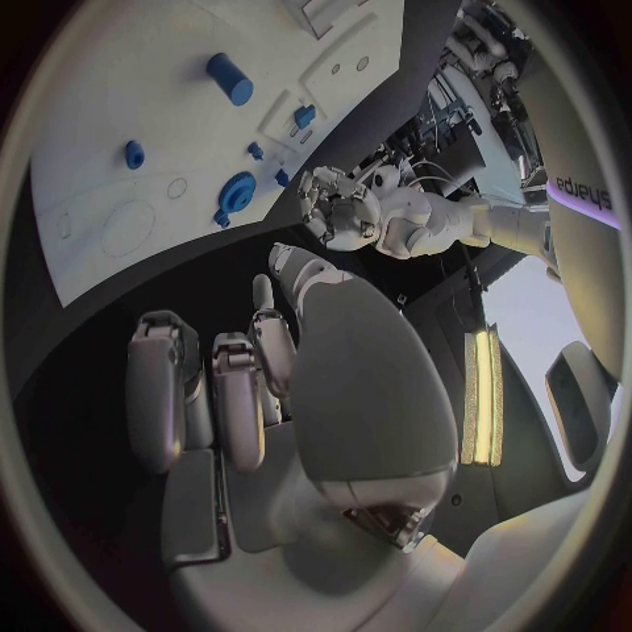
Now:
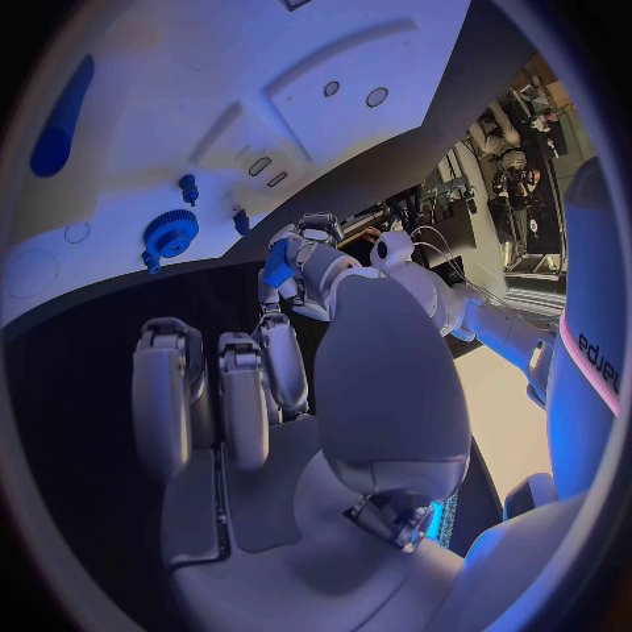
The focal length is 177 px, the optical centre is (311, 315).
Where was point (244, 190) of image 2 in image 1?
[285, 149]
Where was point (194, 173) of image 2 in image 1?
[257, 140]
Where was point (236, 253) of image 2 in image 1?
[272, 215]
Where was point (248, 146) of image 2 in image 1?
[291, 116]
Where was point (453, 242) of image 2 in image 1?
[462, 167]
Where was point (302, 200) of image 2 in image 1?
[321, 154]
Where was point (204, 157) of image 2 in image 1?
[268, 126]
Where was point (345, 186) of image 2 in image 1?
[352, 134]
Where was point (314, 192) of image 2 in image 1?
[329, 145]
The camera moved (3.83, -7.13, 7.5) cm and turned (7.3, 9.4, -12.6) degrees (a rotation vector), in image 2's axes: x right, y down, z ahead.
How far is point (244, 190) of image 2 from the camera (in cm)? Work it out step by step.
Same point in image 1: (285, 149)
Lens distortion: too large to triangulate
Depth by eye ≈ 17.4 cm
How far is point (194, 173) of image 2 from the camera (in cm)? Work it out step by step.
Same point in image 1: (257, 140)
Lens distortion: too large to triangulate
Depth by eye ≈ 11.0 cm
